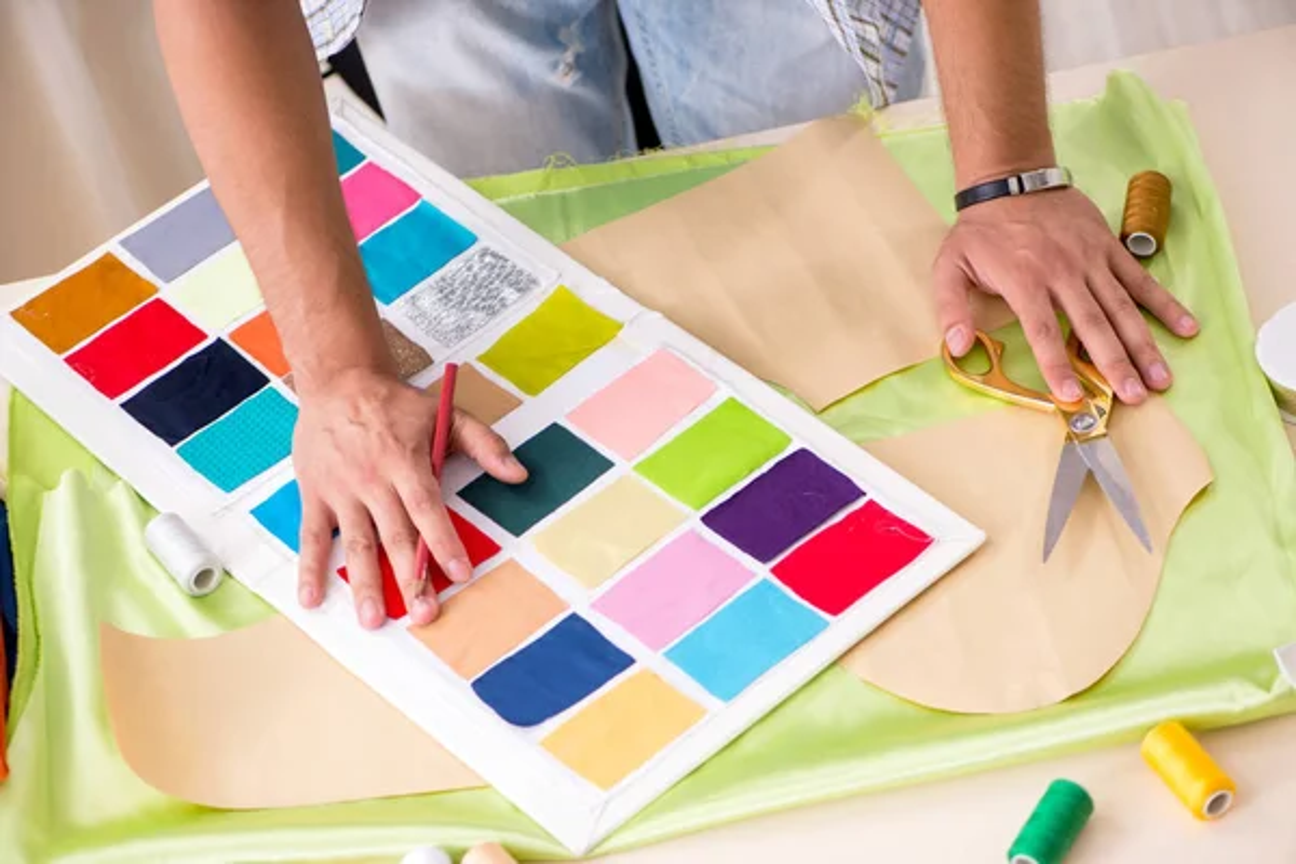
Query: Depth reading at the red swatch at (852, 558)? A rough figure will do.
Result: Approximately 1.5 m
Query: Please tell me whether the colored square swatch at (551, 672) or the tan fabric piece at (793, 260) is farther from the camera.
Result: The tan fabric piece
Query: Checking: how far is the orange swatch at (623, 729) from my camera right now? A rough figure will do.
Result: Approximately 1.5 m
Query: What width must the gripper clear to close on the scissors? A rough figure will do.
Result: Approximately 0.1 m
